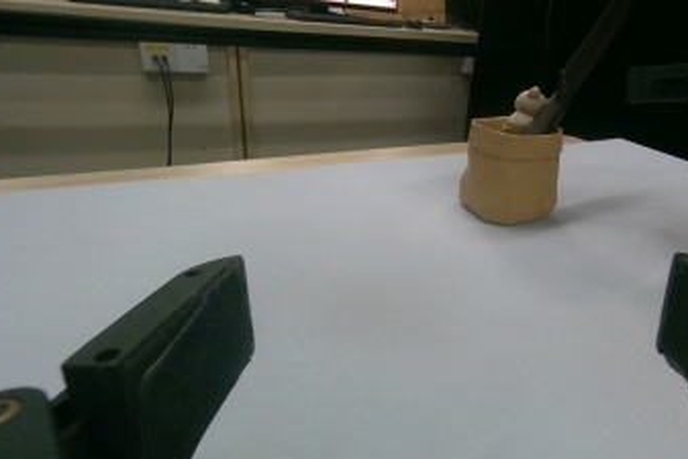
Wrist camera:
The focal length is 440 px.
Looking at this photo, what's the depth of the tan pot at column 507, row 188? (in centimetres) 35.6 cm
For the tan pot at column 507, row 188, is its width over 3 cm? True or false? true
